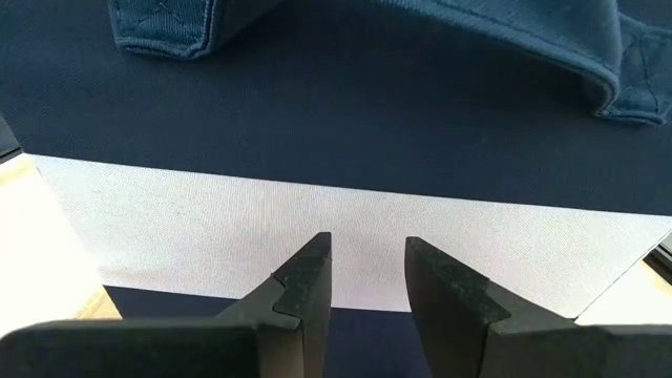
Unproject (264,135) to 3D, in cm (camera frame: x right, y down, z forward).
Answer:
(-2.2, -1.7, 10.4)

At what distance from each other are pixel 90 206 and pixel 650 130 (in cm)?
18.4

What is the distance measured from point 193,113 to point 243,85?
1.8 centimetres

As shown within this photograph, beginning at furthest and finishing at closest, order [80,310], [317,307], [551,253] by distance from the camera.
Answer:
[80,310], [551,253], [317,307]

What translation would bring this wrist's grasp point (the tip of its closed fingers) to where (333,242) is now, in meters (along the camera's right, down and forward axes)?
(-0.012, 0.001, 0.019)

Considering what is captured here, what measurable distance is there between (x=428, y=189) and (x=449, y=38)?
4.7 cm

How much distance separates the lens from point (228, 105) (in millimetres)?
99

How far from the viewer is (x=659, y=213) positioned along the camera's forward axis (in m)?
0.120

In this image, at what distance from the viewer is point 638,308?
0.322 metres

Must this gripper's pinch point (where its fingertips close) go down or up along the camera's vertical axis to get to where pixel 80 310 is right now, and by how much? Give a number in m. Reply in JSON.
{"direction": "down", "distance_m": 0.066}

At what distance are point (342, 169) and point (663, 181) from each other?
0.351 ft

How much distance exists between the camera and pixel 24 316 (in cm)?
22.3

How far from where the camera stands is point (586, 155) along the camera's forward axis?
4.22 inches

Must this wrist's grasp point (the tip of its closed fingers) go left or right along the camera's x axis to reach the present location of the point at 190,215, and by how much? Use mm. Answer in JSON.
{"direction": "left", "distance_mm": 62}

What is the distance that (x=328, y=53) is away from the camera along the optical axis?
94mm

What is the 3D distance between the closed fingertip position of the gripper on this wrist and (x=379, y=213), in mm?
16

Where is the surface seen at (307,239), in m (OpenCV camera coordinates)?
(-0.011, 0.019, 0.128)

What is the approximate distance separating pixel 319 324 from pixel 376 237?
0.174 feet

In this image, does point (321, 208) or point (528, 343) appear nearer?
point (528, 343)

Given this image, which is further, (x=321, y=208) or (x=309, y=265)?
(x=321, y=208)

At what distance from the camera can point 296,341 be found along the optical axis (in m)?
0.055

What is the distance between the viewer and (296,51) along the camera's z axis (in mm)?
94

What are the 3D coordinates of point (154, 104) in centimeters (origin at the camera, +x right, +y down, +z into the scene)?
(-5.3, -2.5, 9.9)

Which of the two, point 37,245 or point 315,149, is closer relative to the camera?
point 315,149

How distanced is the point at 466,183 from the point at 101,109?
11.6 centimetres

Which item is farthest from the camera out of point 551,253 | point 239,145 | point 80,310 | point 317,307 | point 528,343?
point 80,310

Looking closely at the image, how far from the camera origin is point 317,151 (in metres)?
0.107
